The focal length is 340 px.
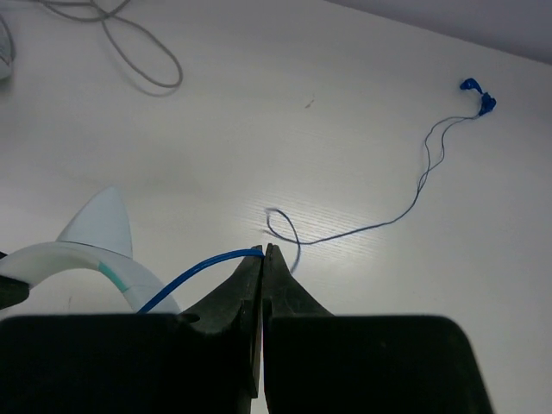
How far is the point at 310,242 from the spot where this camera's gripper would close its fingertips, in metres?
0.28

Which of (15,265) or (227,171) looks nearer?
(15,265)

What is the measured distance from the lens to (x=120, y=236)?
0.19 metres

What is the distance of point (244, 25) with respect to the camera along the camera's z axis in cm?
49.8

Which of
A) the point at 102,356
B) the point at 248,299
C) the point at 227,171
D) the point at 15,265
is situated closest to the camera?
the point at 102,356

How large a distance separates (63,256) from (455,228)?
453 millimetres

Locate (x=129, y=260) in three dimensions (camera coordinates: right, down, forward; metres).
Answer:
(-0.079, 0.027, 0.181)

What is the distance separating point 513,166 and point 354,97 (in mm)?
257

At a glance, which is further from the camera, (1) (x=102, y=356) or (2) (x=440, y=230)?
(2) (x=440, y=230)

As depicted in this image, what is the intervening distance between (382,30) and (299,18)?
0.433 feet

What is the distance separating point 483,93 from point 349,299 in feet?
1.26

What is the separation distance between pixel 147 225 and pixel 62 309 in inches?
5.04

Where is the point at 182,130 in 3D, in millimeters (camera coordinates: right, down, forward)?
(-124, -103, 444)

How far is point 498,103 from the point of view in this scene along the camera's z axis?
523 millimetres

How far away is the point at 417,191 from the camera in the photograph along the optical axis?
1.532ft

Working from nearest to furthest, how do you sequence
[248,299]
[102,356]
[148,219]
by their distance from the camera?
[102,356], [248,299], [148,219]

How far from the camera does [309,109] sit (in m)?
0.48

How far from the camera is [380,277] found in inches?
16.96

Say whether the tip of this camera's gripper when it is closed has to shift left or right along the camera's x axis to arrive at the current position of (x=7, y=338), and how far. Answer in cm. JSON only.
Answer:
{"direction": "left", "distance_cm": 2.1}

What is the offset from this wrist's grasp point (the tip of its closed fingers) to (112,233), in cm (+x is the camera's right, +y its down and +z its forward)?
(-8.7, -0.6, 4.1)

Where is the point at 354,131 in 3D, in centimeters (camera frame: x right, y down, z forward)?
(10.7, -11.0, 47.8)

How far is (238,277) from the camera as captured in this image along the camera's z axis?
106 mm

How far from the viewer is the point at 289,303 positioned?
85 millimetres

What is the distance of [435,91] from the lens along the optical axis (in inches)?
20.19

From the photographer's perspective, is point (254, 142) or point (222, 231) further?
point (254, 142)

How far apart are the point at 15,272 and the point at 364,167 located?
1.295 feet

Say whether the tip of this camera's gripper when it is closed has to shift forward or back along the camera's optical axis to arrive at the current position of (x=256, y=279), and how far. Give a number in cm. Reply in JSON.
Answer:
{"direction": "back", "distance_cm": 4.6}
